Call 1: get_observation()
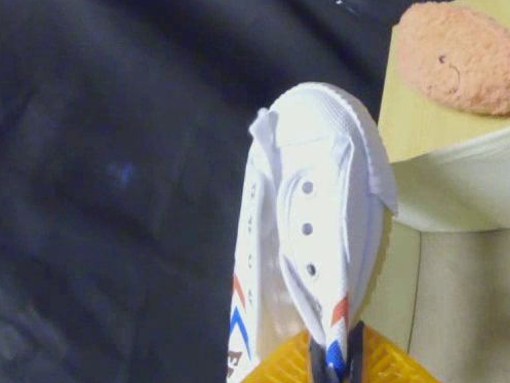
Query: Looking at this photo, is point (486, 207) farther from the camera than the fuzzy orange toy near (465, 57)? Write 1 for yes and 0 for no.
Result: 0
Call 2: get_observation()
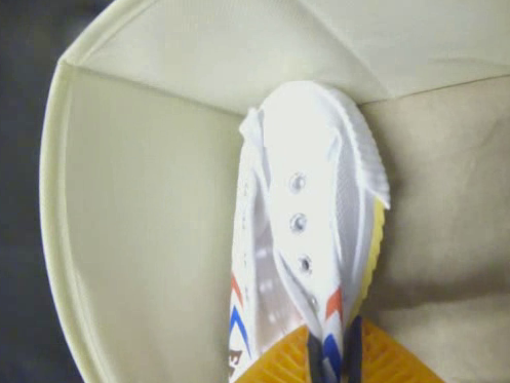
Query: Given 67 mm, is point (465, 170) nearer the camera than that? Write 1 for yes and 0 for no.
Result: 0
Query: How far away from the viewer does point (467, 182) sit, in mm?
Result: 157 mm
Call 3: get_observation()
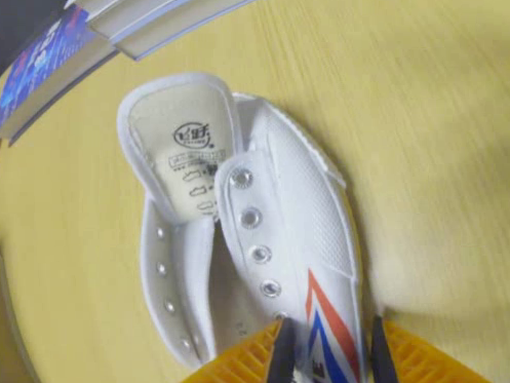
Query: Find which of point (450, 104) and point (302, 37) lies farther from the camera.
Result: Point (302, 37)
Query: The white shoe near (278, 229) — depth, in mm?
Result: 149 mm
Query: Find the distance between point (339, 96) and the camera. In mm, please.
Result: 189 mm
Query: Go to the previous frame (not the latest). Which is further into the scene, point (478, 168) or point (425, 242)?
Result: Point (425, 242)
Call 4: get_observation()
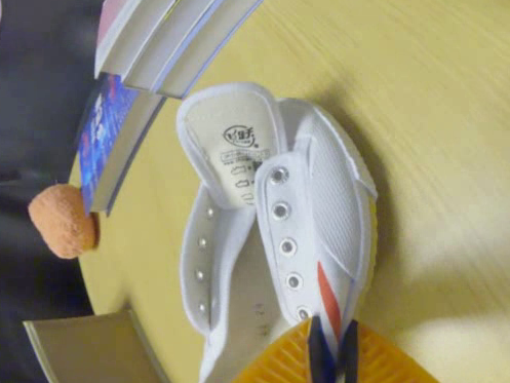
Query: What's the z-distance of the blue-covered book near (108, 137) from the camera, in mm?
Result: 422 mm
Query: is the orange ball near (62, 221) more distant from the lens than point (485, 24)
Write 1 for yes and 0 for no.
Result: 1
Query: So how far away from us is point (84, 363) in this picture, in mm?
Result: 338 mm
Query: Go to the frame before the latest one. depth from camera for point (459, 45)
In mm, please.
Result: 161 mm
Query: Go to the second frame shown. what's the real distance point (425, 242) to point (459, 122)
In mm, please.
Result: 84 mm
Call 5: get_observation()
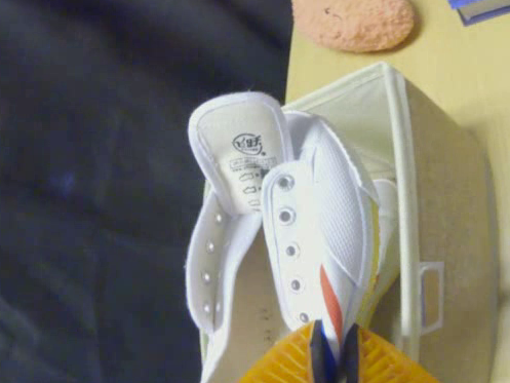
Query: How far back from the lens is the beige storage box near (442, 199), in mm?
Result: 162 mm
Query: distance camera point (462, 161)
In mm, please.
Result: 198 mm
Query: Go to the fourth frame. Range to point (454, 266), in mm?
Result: 148 mm
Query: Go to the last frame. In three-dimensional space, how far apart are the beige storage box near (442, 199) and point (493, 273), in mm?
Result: 127 mm
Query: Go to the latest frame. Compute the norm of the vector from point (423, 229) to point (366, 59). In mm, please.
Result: 346 mm
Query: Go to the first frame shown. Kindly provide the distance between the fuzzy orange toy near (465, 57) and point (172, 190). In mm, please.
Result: 421 mm
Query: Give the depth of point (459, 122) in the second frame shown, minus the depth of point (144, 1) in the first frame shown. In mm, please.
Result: -308 mm
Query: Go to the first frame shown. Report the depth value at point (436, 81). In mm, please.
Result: 286 mm
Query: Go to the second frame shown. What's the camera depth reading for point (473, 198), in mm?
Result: 155 mm
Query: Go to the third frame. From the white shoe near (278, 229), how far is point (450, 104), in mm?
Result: 124 mm
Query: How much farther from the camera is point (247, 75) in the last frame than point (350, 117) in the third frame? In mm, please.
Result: 484 mm
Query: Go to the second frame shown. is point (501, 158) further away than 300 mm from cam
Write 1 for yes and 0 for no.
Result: 0
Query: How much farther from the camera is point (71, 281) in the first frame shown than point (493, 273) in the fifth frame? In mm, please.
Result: 196 mm
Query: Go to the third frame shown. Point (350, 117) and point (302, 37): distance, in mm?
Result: 82 mm
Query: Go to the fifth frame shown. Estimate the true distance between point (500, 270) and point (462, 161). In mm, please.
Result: 125 mm
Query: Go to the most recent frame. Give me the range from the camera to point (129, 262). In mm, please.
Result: 507 mm
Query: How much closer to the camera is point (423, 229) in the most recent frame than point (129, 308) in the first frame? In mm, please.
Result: 303 mm
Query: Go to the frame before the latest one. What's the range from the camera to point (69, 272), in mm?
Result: 821 mm
